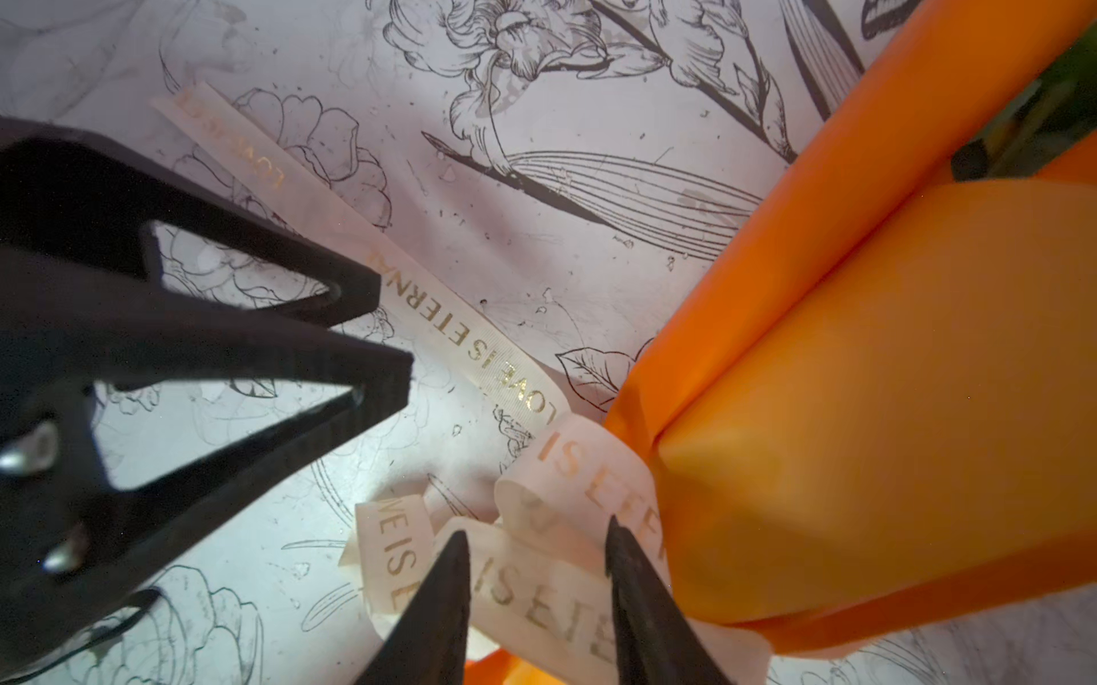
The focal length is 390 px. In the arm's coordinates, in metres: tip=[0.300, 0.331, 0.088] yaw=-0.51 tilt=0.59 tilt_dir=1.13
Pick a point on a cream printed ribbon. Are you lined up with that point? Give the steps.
Cream printed ribbon: at (576, 479)
Where the gripper would land: (535, 539)
Gap right in the picture ≈ 0.011 m
Gap up in the picture ≈ 0.015 m
Picture right, in the arm's axes = (cos(yaw), sin(yaw)) = (cos(-0.51), sin(-0.51)) = (0.873, -0.488)
Picture up, in the arm's axes = (-sin(yaw), cos(yaw)) = (0.488, 0.873)
Move = gap right * picture right + gap up * picture up = 0.011 * (0.873, -0.488) + 0.015 * (0.488, 0.873) = (0.017, 0.008) m
Target = tip + move = (0.300, 0.331) + (0.017, 0.008) = (0.317, 0.339) m
Length of the move = sqrt(0.017^2 + 0.008^2) = 0.019 m
Lined up (within 0.02 m)? 0.019 < 0.02, so yes
